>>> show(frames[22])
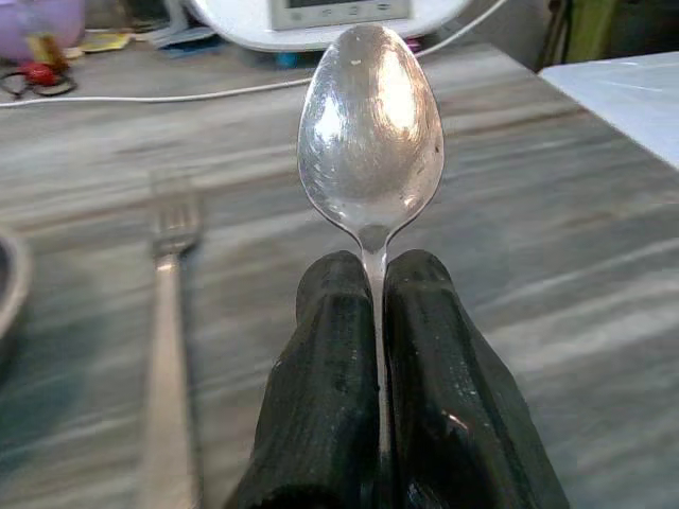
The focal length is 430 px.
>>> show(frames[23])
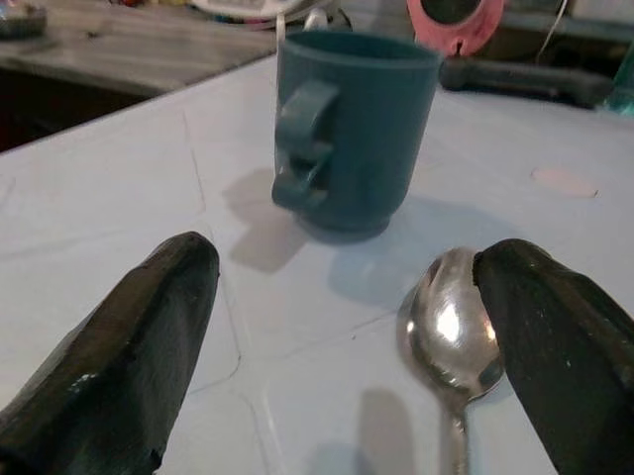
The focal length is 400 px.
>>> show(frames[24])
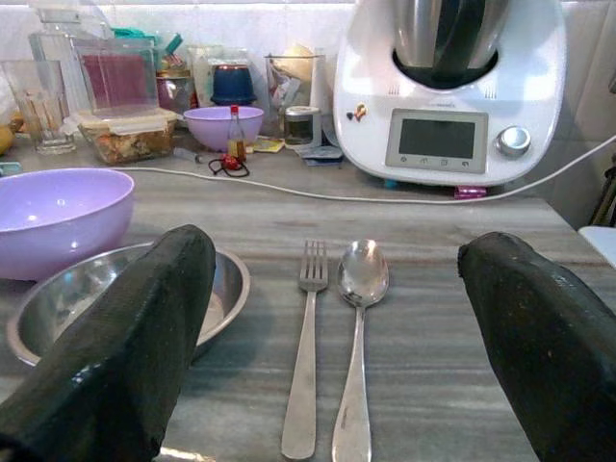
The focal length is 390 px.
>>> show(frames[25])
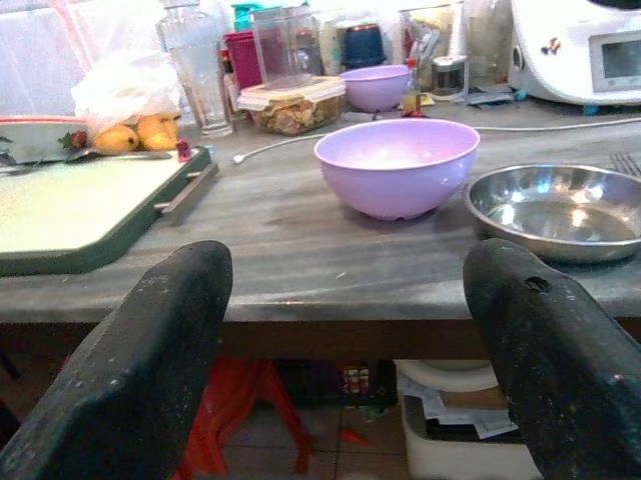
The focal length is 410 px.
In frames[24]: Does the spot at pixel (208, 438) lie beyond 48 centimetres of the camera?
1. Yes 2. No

2

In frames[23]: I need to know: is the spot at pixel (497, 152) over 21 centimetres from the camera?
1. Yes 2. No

1

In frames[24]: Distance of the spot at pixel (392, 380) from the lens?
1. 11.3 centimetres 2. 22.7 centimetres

2

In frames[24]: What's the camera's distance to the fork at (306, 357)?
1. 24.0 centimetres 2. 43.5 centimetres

1

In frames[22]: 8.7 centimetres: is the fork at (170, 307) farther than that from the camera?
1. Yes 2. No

1

